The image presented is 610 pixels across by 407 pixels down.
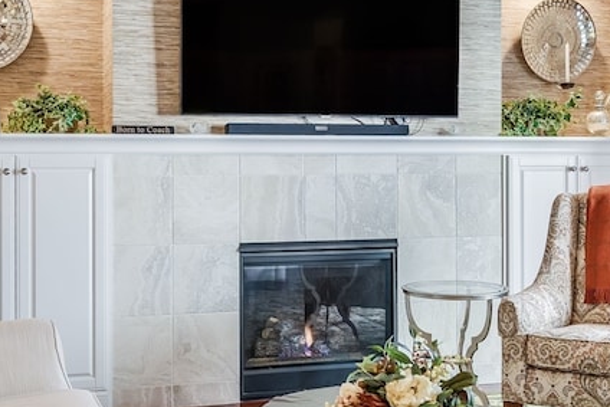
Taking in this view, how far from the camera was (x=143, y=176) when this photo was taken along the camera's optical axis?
12.6 feet

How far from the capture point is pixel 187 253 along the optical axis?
154 inches

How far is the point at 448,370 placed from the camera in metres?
2.06

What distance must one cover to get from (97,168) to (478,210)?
1.96 m

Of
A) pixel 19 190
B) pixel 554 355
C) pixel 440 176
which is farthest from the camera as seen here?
pixel 440 176

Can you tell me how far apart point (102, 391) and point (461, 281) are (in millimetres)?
1814

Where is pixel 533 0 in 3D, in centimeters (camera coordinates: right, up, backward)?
(138, 122, -514)

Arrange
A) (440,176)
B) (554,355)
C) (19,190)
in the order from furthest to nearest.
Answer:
1. (440,176)
2. (19,190)
3. (554,355)

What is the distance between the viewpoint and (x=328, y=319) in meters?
4.27

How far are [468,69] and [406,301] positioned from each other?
4.65 ft

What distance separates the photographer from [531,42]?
5.06 metres

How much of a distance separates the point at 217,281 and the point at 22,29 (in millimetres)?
1634

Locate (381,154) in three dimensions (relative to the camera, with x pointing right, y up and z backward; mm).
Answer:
(386, 246, -4228)

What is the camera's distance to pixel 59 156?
3.71m

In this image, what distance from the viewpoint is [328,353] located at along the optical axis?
4245mm

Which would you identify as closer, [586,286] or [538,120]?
[586,286]

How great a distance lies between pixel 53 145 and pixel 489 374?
8.23ft

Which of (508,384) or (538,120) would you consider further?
(538,120)

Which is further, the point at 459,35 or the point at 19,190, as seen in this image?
the point at 459,35

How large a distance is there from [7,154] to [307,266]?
1.52 m

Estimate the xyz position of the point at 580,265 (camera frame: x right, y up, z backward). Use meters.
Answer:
(1.18, -0.27, -3.63)

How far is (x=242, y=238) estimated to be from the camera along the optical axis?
4.00 metres

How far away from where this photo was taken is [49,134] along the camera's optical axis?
3.67m
